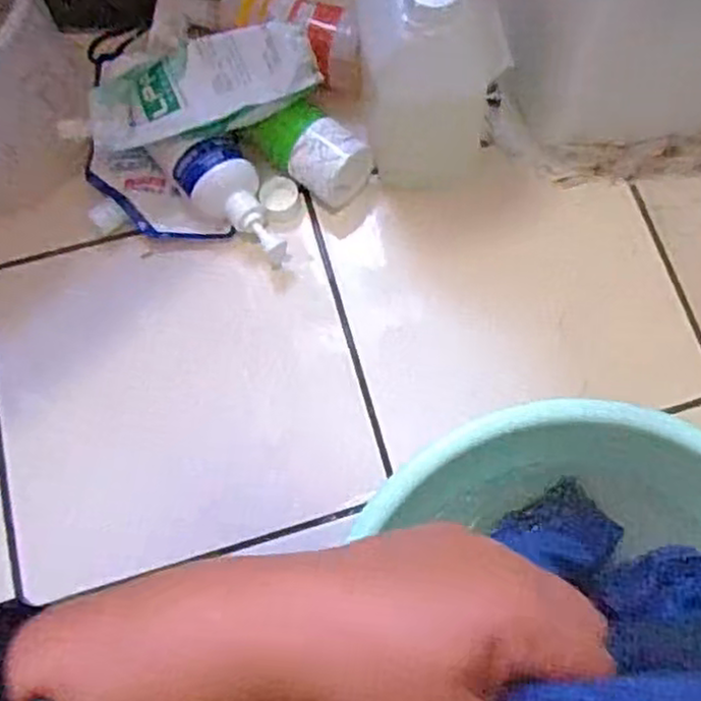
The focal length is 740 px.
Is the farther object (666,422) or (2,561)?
(2,561)

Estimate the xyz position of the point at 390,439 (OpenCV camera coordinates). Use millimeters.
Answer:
(40, 83, 691)

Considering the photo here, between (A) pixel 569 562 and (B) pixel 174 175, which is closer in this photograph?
(A) pixel 569 562

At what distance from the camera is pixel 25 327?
0.694 m

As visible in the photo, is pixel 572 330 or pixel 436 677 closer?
pixel 436 677

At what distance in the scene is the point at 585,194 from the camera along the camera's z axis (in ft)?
2.334

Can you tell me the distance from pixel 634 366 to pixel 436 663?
50.3cm

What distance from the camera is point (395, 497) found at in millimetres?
511

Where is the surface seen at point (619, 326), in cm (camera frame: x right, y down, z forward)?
(25.8, -2.3, 68.0)

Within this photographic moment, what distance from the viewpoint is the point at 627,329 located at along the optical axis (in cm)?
67.6

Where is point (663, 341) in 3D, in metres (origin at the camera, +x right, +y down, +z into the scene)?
(0.293, -0.008, 0.659)

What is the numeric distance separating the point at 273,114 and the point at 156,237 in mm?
158

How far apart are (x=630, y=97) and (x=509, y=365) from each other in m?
0.285

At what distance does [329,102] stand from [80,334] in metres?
0.321

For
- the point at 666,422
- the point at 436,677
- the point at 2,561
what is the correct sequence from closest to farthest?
the point at 436,677 → the point at 666,422 → the point at 2,561

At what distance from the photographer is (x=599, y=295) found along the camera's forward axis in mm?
695

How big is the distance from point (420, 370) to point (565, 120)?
0.282 meters

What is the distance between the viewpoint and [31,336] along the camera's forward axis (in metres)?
0.691

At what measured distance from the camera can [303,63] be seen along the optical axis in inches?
25.88

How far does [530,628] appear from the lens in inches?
9.50

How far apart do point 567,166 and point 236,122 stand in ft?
1.035

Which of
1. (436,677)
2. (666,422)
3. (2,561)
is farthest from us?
(2,561)

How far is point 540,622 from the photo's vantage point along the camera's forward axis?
24.5 cm
